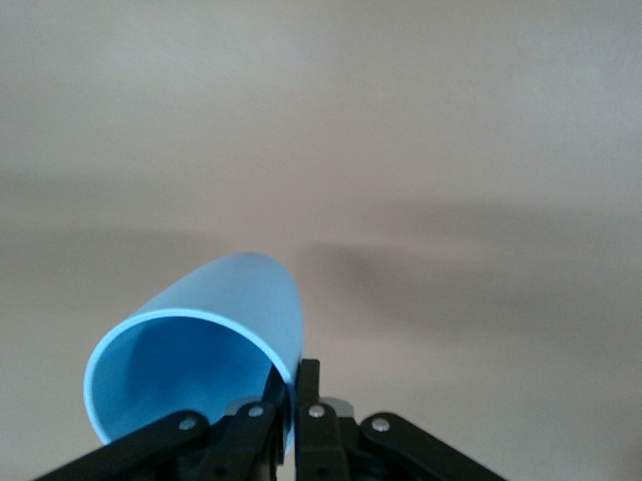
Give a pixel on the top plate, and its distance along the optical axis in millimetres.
I can't tell, because I don't see any top plate.
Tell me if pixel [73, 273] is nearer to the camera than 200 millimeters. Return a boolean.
False
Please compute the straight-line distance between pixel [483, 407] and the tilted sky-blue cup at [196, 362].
Approx. 328 millimeters
